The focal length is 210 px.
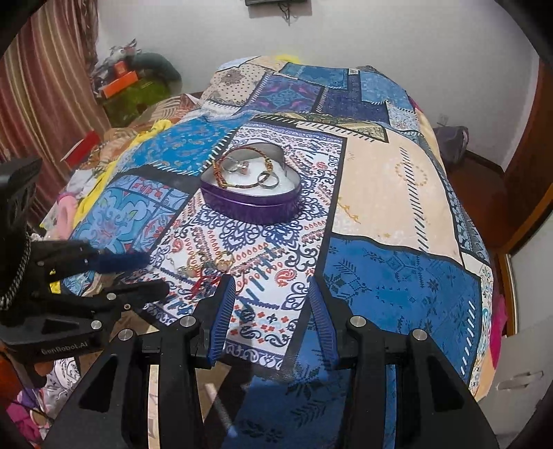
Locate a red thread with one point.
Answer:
[197,285]

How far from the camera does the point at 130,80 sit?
3.343ft

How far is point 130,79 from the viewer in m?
1.011

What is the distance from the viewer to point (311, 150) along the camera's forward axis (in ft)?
0.934

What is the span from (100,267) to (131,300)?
5.1 cm

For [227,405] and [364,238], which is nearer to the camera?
[227,405]

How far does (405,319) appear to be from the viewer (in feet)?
0.398

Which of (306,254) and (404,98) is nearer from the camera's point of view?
(306,254)

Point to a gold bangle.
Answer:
[241,168]

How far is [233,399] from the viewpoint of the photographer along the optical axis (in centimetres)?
8.8

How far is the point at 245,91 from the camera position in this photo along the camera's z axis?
0.562 meters

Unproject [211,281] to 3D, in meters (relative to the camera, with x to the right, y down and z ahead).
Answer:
(-0.047, 0.044, 0.167)

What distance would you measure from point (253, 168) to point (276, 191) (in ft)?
0.146

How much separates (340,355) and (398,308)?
97 millimetres

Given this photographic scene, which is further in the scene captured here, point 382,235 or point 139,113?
point 139,113

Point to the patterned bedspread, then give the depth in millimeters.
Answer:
[390,180], 245 millimeters

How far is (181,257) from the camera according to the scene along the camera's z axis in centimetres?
18.6

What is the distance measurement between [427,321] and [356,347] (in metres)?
0.110

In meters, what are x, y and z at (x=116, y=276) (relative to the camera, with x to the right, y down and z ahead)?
(-0.151, 0.048, 0.168)

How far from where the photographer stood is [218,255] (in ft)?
0.607

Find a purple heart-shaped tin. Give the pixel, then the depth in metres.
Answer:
[250, 202], 0.186 metres
